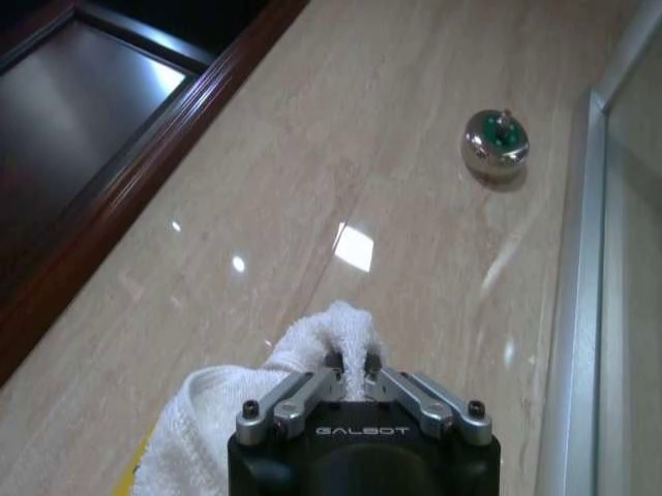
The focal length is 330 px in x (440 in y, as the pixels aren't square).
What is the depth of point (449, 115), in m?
0.531
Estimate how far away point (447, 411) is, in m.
0.133
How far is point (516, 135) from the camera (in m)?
0.470
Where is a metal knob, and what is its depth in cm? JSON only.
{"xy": [494, 140], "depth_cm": 46.8}
